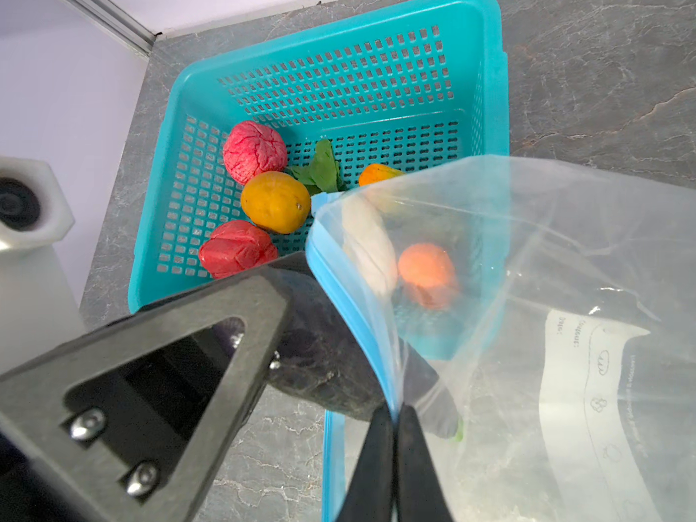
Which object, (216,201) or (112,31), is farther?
(112,31)

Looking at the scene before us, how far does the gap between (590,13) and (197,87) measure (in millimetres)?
421

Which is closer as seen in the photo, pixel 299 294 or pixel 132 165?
pixel 299 294

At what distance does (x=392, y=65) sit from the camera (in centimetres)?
30.5

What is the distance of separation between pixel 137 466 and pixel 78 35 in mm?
730

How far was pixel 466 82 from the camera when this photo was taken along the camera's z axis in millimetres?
295

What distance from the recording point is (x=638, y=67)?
0.848 feet

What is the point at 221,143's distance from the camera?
16.83 inches

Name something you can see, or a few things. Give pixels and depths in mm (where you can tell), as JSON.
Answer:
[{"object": "green leaf", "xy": [325, 170], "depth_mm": 390}, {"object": "zip-top bag", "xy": [633, 310]}]

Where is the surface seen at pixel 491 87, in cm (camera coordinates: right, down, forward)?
(10.2, -11.5, 21.7)

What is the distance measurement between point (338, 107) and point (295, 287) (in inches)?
11.86

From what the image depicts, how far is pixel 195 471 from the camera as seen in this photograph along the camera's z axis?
0.11m

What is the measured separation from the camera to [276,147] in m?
0.40

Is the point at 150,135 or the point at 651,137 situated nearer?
the point at 651,137

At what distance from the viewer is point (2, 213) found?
135mm

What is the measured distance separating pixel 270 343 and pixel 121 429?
4.8 cm

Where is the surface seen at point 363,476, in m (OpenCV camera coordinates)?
(0.004, 0.040, 0.070)

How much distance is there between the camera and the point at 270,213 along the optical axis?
0.37 meters
